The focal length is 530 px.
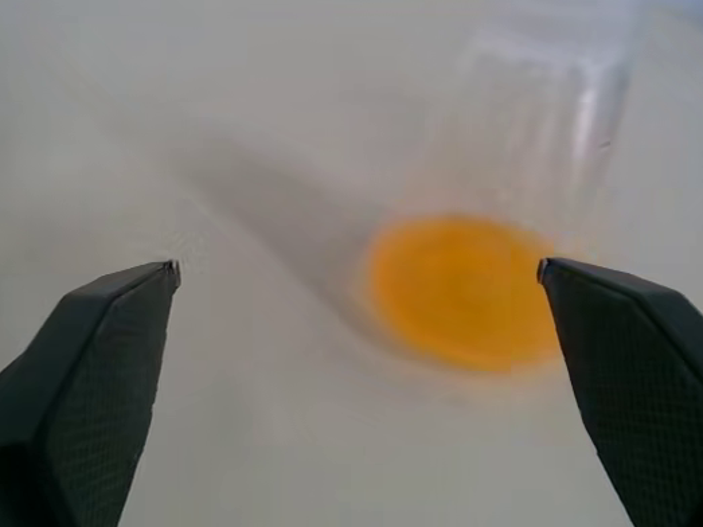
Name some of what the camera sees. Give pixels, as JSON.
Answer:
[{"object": "flask", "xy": [541, 106]}, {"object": "orange liquid", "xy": [464, 292]}]

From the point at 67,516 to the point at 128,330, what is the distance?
0.025m

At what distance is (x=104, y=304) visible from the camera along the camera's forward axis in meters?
0.071

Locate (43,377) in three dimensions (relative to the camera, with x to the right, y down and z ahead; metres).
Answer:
(-0.035, 0.013, 0.059)

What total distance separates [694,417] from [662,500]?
1.3cm

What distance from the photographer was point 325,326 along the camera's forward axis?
249 mm

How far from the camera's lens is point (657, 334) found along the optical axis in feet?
0.227

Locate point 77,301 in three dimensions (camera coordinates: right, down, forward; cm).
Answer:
(-3.8, 0.5, 7.1)

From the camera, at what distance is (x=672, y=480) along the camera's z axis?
6.7cm

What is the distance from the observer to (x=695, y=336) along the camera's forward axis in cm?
6.8

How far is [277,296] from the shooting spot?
26.1 cm

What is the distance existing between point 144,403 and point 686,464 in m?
0.075

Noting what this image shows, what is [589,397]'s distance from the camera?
0.282 feet

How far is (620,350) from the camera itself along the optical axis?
77 mm
